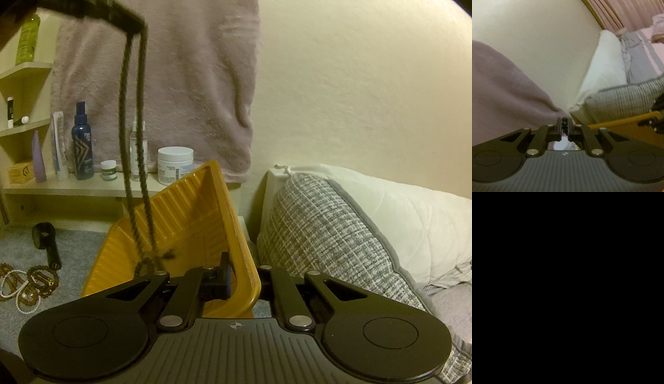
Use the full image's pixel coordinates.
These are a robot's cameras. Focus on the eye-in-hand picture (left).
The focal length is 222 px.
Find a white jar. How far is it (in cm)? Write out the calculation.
Pixel: (175, 166)
Endpoints: (157, 166), (194, 164)
Span in pixels = √((194 − 157)² + (166 − 164)²) = 37 px
Physical span ≈ 6.3 cm
Depth = focal length × physical span / span in pixels = 222 × 6.3 / 37 = 37.8 cm
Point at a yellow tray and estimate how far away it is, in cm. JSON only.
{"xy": [189, 213], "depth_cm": 33.6}
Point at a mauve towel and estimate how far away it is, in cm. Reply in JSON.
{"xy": [165, 88], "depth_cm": 34.2}
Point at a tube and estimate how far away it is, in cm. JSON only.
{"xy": [59, 145], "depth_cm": 31.4}
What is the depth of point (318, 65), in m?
0.39
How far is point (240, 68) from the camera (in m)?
0.33
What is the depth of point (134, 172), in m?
0.36
